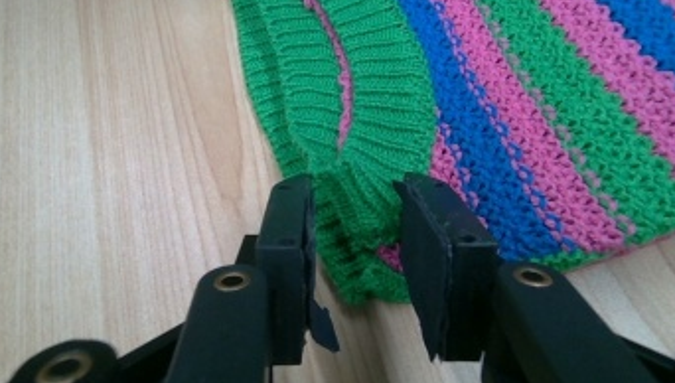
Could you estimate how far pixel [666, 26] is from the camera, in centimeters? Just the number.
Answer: 11.7
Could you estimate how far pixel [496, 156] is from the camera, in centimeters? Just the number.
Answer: 10.3
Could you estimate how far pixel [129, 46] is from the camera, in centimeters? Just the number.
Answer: 14.8
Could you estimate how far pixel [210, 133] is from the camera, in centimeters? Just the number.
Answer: 13.3
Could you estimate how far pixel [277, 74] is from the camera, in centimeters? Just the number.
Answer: 12.6
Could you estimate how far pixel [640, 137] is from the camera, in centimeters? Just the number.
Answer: 10.8
